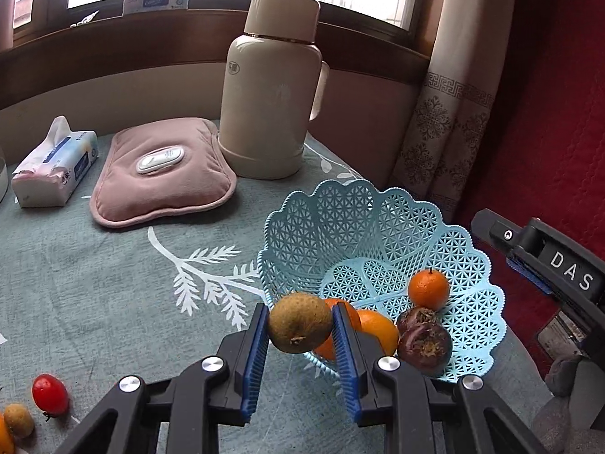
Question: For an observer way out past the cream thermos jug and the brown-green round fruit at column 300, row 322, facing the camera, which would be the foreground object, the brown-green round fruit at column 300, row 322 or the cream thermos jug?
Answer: the cream thermos jug

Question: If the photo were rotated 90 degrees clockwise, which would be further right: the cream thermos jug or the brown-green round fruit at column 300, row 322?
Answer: the cream thermos jug

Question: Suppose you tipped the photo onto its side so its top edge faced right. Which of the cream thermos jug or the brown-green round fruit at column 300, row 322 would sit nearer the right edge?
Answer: the cream thermos jug

